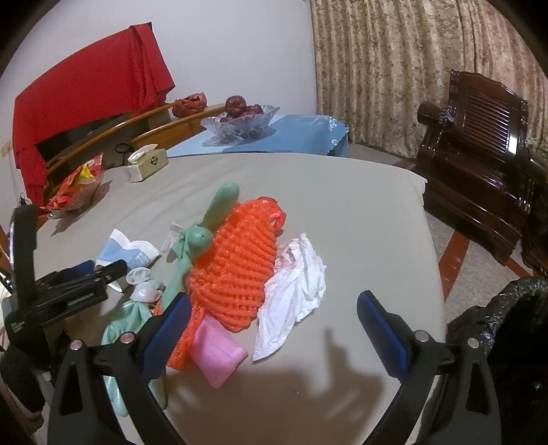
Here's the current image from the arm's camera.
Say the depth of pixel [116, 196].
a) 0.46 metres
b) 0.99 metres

a) 0.46 metres

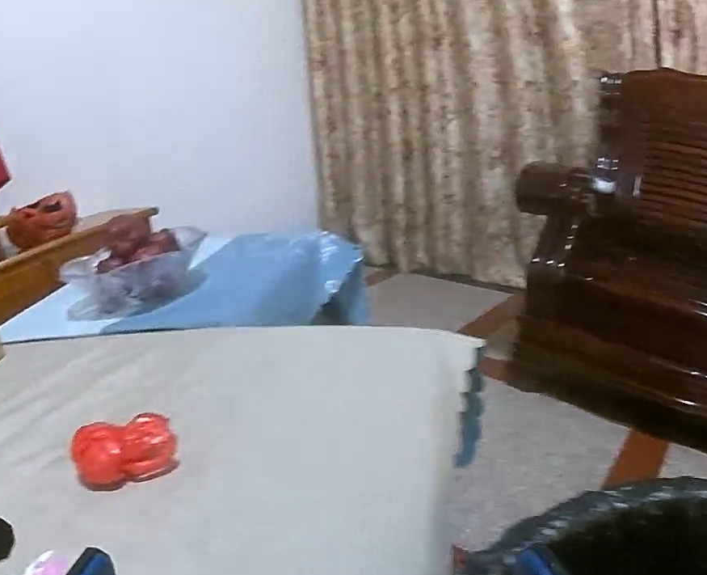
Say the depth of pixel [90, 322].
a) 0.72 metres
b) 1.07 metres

a) 0.72 metres

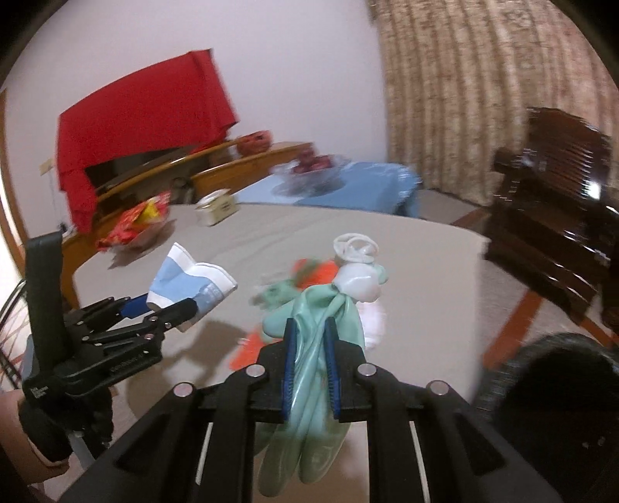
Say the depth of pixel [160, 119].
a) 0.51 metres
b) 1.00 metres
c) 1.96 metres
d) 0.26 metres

b) 1.00 metres

